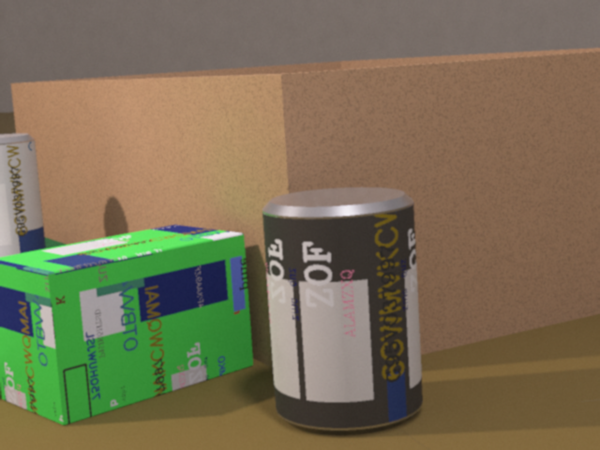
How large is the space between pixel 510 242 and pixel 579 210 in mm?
59

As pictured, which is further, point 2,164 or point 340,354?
point 2,164

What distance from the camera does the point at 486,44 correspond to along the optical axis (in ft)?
12.134

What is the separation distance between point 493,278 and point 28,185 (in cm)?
35.2

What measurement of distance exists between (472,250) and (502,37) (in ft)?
10.381

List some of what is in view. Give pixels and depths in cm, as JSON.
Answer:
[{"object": "box", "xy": [122, 320], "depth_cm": 55.2}]

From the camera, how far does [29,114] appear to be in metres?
1.026

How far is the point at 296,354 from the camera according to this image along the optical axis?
49.5 cm

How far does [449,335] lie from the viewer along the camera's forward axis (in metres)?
0.628

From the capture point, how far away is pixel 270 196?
22.99 inches

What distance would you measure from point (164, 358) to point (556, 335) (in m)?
0.242

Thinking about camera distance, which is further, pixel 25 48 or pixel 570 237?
pixel 25 48

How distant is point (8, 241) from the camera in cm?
76.7

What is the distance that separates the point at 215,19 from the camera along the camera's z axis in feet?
14.169

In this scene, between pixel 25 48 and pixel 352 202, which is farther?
pixel 25 48

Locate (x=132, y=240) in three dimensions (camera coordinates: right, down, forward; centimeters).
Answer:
(-9.7, 0.9, 60.3)

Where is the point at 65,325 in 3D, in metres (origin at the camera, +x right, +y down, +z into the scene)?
(-0.119, 0.051, 0.529)

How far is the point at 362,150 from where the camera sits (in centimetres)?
58.4
